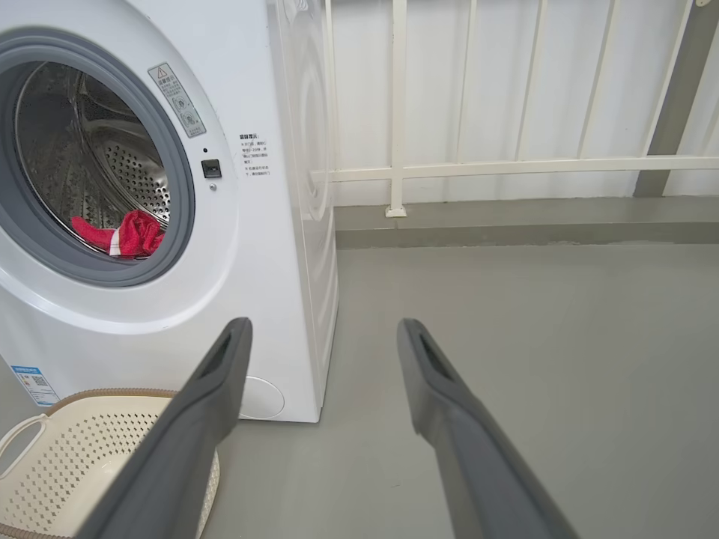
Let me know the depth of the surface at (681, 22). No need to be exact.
approximately 116cm
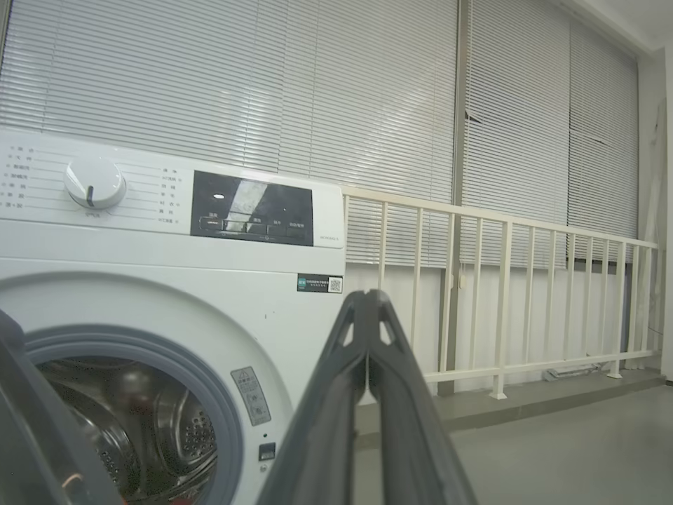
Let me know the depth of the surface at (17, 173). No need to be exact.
approximately 36cm
